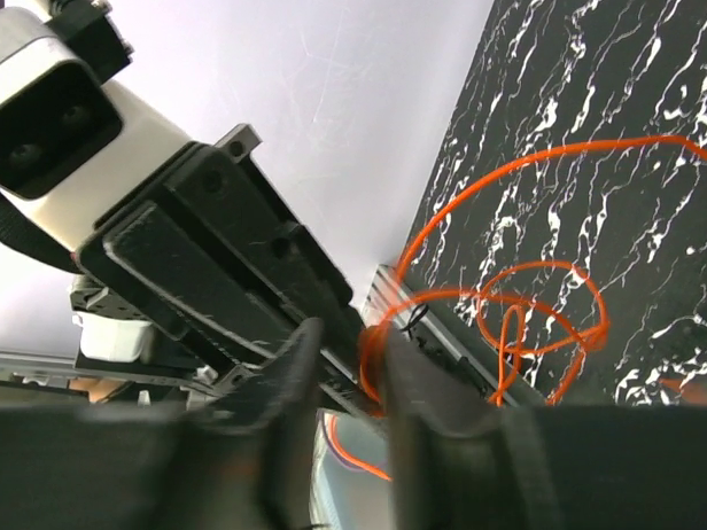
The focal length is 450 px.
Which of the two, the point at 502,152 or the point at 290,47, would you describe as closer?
the point at 502,152

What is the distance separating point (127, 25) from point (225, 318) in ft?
2.218

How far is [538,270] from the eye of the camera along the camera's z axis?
52.3cm

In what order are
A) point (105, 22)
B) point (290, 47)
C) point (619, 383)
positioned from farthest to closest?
1. point (290, 47)
2. point (619, 383)
3. point (105, 22)

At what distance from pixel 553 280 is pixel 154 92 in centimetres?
62.9

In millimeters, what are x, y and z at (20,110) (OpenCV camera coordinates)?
(-89, -41, 120)

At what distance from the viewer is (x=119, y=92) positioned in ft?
0.499

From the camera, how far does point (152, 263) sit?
5.70 inches

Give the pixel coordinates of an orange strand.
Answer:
(372,345)

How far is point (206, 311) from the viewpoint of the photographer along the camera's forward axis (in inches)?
5.91

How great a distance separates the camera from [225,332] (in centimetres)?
15.3

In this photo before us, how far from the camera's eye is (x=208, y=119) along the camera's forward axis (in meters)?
0.724

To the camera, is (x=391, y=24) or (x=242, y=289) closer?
(x=242, y=289)

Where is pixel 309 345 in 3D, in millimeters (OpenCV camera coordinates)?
(-11, 21, 116)

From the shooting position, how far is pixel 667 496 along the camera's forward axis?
3.0 cm

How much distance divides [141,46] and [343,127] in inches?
13.10

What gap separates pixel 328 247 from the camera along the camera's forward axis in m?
0.871

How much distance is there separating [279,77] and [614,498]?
78.2 centimetres
